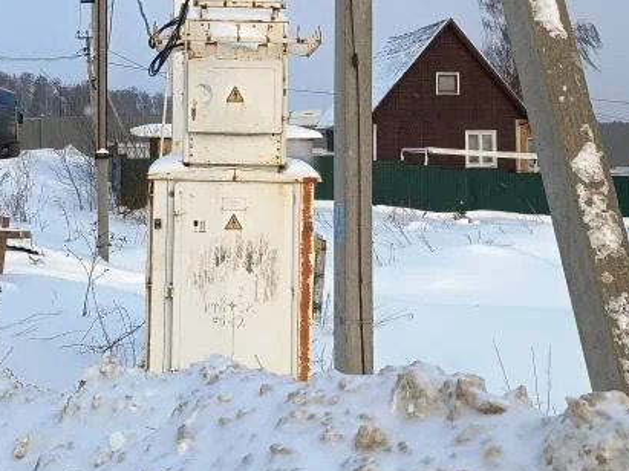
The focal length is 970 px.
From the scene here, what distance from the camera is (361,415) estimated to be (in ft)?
10.1

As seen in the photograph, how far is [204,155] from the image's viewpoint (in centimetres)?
699

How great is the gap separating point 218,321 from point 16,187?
21032 mm

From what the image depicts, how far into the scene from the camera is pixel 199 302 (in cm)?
689

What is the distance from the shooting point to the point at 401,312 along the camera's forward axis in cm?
1125

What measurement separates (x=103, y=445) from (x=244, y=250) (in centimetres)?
329

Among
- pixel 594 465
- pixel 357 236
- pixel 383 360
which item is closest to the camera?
pixel 594 465

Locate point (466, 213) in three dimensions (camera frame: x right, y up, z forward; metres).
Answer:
(4.16, 0.65, 27.49)

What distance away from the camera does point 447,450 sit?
8.92 ft

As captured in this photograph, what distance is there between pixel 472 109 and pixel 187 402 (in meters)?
32.4

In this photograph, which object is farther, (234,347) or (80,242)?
(80,242)

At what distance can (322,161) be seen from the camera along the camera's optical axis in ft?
106

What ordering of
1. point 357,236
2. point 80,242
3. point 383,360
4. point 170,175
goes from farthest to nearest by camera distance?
point 80,242, point 383,360, point 170,175, point 357,236

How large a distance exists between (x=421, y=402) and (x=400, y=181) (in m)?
26.2

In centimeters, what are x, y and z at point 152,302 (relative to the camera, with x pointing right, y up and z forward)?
(-115, -47, 685)

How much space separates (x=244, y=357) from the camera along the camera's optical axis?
274 inches

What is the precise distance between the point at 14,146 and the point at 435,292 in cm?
3686

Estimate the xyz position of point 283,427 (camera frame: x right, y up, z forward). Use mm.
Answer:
(-103, -610, 3178)

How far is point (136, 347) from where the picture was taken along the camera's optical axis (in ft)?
29.7

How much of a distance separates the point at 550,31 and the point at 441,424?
158 centimetres

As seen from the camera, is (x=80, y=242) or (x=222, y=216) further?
(x=80, y=242)

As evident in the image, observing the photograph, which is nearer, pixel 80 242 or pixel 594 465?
pixel 594 465

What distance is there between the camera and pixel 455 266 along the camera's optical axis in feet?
53.4
